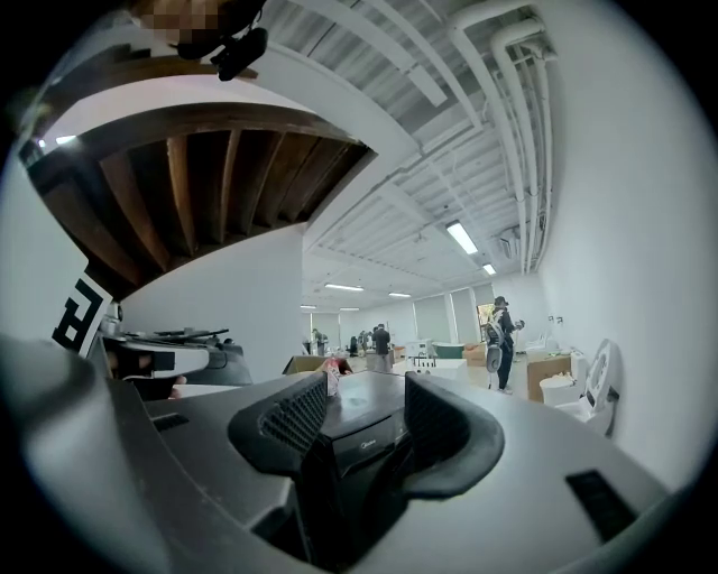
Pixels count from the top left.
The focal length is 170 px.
**Question:** How far into the scene is the spot at pixel [277, 230], counting from the camera, in m? Return JSON.
**Answer:** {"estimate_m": 1.90}

**Question:** How far into the scene is the spot at pixel [295, 174], counting from the camera, in m? Return JSON.
**Answer:** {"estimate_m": 1.14}

**Question:** How far into the scene is the spot at pixel [319, 149], counting from the camera, in m? Return JSON.
**Answer:** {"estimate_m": 1.07}

**Question:** How far into the scene is the spot at pixel [277, 339], counting from the camera, in m? Return JSON.
**Answer:** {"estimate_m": 1.74}

**Question:** How far into the scene is the spot at pixel [383, 138], counting from the camera, in m? Return JSON.
**Answer:** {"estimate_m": 1.01}

**Question:** How far into the scene is the spot at pixel [489, 200], counting from the camera, in m? Return JSON.
**Answer:** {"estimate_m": 1.91}

**Question:** What is the distance between the camera and the spot at pixel [401, 258], in m? Return JSON.
**Answer:** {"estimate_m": 3.69}

